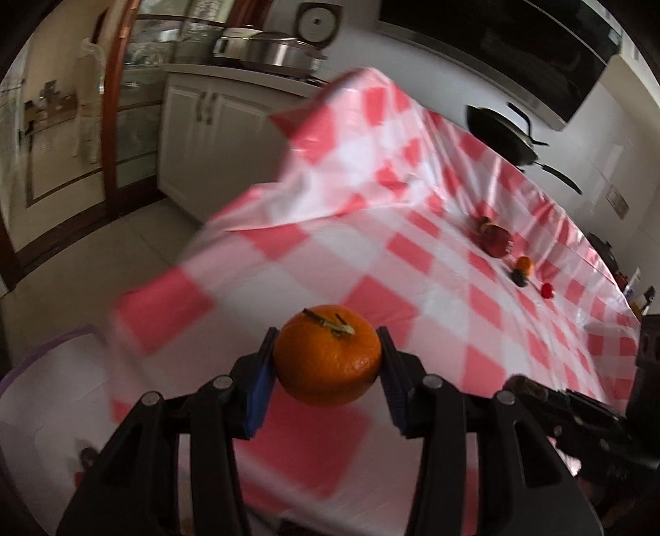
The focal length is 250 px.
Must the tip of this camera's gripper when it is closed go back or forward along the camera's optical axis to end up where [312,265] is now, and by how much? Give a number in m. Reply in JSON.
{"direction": "forward", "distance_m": 0.064}

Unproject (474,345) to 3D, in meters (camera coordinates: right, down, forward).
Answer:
(0.131, 0.067, 0.195)

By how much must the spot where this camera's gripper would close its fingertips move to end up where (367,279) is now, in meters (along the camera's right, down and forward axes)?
(0.032, -0.028, 0.077)

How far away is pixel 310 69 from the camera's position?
0.80 m

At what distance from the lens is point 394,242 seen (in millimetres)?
272

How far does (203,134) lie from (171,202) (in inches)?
23.29

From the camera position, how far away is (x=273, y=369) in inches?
3.77

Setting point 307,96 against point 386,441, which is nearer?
point 386,441

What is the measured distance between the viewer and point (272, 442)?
0.315 ft

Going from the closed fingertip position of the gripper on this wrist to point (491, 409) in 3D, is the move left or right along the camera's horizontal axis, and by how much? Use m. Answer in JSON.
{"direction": "right", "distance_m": 0.052}

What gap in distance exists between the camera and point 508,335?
0.751ft

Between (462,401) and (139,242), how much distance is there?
1.27m

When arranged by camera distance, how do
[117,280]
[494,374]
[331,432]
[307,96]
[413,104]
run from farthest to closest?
1. [117,280]
2. [307,96]
3. [413,104]
4. [494,374]
5. [331,432]

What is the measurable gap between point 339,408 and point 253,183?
2.605ft

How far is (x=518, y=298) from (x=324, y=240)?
12.63 inches

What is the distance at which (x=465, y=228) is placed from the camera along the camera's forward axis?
0.44 m

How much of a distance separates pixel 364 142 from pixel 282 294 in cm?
20.0

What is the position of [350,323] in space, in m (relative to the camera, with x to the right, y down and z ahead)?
(0.008, 0.019, 0.093)

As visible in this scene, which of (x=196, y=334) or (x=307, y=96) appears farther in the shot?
(x=307, y=96)

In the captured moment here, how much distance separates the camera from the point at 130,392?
8.3 centimetres

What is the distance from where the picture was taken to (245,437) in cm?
6.0

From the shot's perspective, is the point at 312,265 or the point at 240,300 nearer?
the point at 240,300

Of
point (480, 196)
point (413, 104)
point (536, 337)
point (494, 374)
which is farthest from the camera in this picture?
point (480, 196)

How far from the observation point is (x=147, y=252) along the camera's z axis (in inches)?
35.63

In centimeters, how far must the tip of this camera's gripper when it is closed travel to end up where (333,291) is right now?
5.6

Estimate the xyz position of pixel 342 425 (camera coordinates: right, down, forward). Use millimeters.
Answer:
(7, 79, 114)

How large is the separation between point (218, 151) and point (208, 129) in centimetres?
10.7
